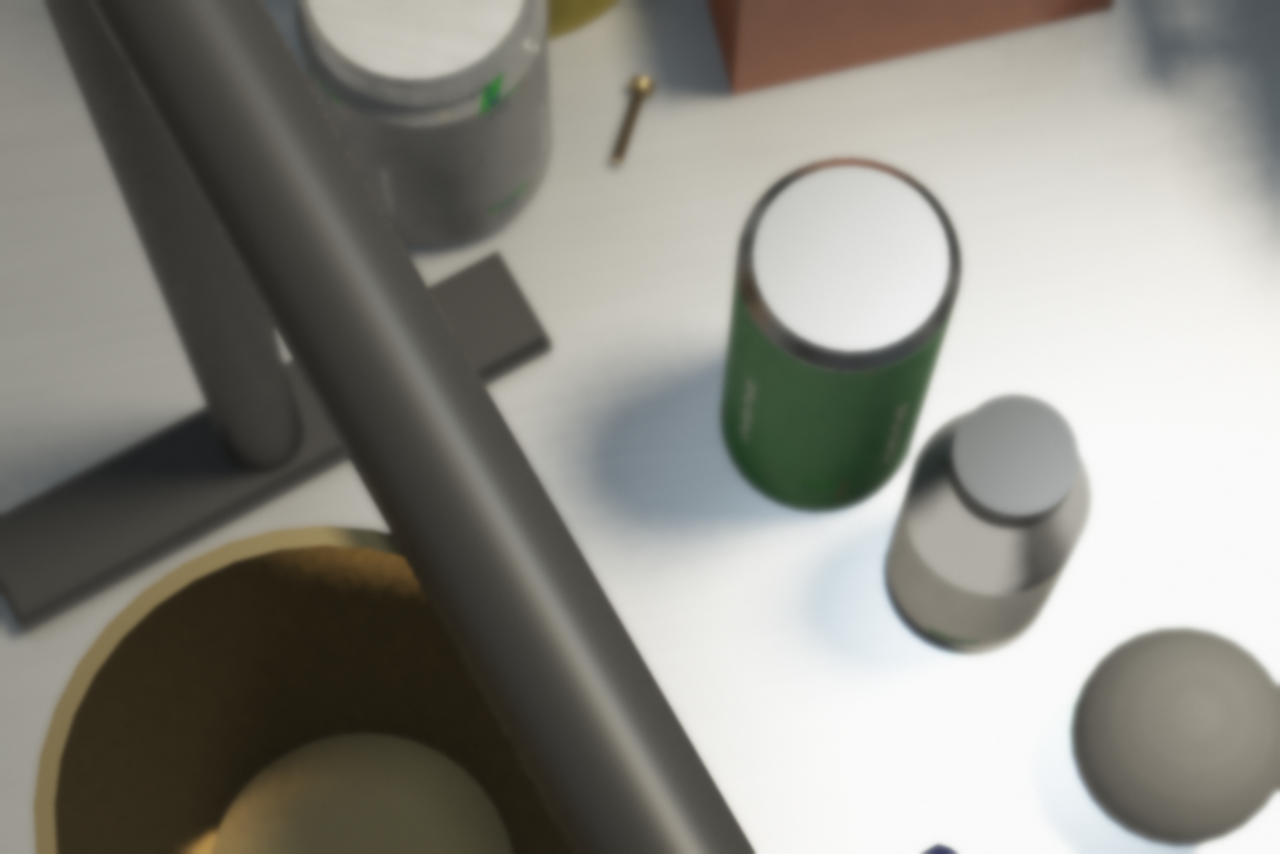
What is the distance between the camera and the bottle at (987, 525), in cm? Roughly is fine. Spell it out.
Seventy-nine centimetres.
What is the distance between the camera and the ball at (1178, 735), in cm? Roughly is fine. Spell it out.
Eighty-two centimetres.
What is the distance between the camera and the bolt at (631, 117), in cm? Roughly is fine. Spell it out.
Ninety-two centimetres.
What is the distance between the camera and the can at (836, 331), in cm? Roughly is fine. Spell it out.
Seventy-seven centimetres.
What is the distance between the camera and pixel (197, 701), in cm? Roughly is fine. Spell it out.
Fifty-one centimetres.
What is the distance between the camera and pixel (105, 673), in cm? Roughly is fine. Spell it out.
Forty-eight centimetres.
